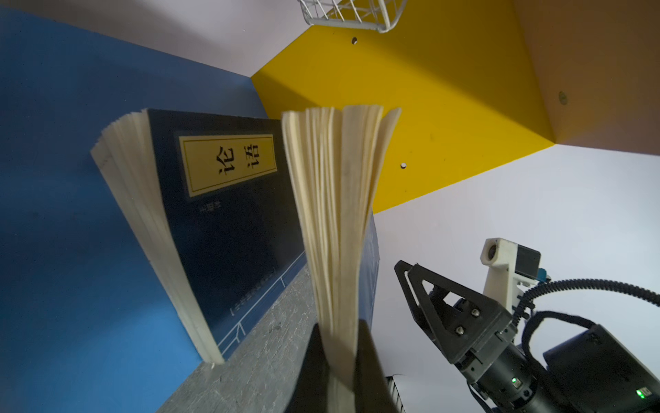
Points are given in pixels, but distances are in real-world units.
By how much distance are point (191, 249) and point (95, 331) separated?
0.050 m

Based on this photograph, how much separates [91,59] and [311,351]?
17.9 centimetres

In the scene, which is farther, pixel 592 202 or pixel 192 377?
pixel 592 202

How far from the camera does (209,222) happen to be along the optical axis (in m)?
0.120

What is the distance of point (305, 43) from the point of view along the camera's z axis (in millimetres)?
258

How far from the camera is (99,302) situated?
0.106 meters

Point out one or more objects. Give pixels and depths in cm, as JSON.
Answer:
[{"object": "navy book", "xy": [339, 200], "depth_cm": 7.0}]

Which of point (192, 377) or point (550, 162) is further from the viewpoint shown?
point (550, 162)

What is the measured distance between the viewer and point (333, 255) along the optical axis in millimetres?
71

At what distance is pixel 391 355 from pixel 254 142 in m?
0.693

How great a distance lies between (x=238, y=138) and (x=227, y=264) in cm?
7.1

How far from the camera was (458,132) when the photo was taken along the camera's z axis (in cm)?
22.3

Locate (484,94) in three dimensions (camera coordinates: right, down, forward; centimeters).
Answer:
(13.6, -9.2, 21.0)

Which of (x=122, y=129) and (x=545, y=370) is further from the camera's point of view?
(x=545, y=370)

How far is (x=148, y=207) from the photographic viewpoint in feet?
0.334

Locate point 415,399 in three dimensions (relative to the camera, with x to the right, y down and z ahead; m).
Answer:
(0.230, 0.521, 0.658)

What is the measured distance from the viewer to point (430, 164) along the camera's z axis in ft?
0.774

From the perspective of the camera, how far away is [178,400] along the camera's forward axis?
23.6cm
